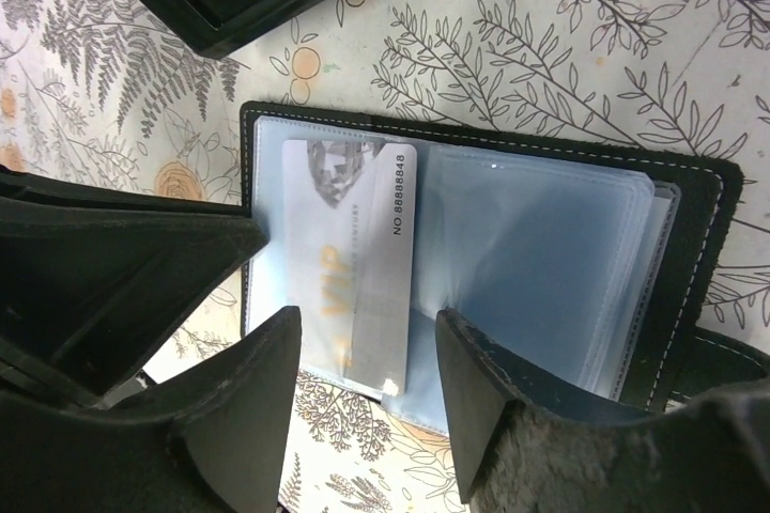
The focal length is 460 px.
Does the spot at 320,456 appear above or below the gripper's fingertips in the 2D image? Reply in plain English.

In the 2D image, the spot at 320,456 is below the gripper's fingertips.

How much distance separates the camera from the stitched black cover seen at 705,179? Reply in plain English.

Around 10.7 centimeters.

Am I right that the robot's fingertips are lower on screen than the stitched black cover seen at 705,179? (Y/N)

Y.

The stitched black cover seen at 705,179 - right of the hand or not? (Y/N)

Y

